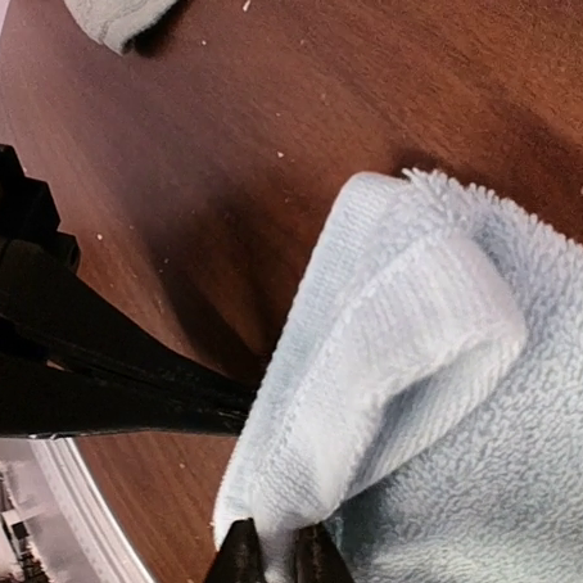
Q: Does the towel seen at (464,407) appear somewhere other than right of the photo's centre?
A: no
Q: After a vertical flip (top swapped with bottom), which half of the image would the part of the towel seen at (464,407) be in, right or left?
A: right
